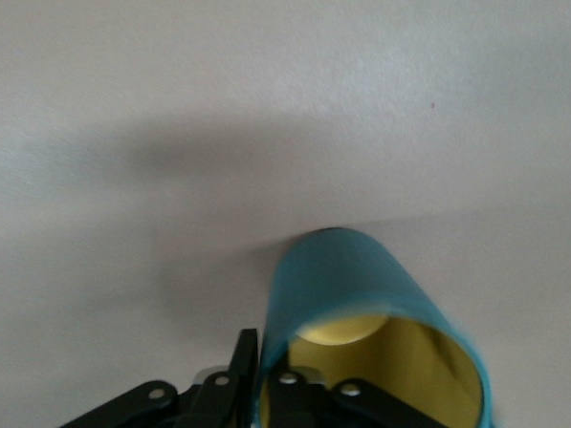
Prompt: What distance is the cup at (348, 276) from the camera at?
Response: 5.9 inches.

Prompt: Compute the depth of the spot at pixel (537, 133) in camera coordinates.
Response: 7.7 inches.

Prompt: Of the spot at pixel (426, 425) and the spot at pixel (454, 276), which one is farther from the camera?
Response: The spot at pixel (454, 276).

Prompt: Along the viewing direction, how far away is the spot at pixel (306, 67)?
Response: 7.3 inches.

